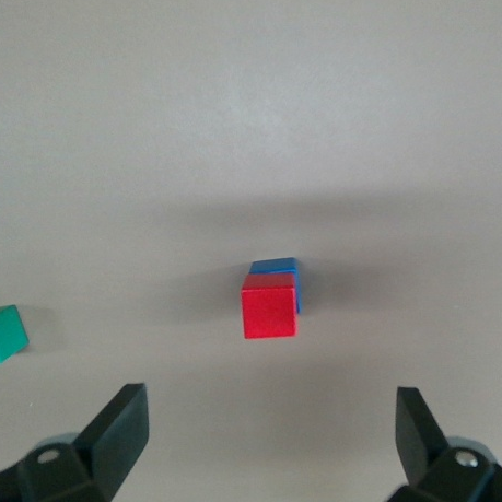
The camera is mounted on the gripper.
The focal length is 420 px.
Jaw opening for the red block?
(A) 4.8cm (B) 9.0cm
=> (A)
